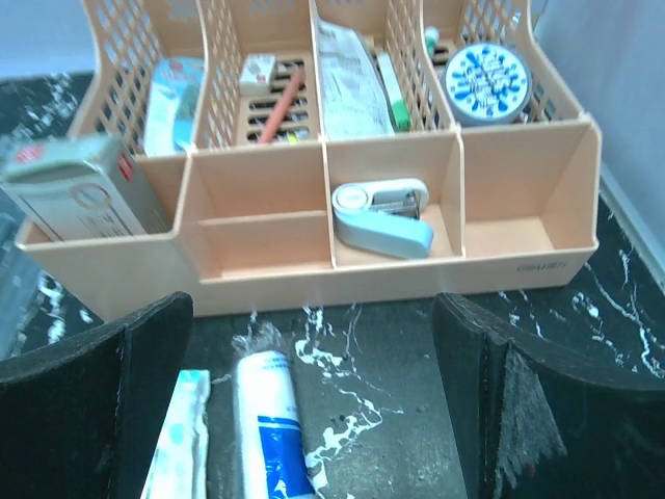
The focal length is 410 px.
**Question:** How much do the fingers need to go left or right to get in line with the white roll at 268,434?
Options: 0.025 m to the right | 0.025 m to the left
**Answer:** 0.025 m to the left

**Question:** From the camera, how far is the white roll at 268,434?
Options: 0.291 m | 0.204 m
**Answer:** 0.204 m

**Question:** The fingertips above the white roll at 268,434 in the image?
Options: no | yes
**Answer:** yes

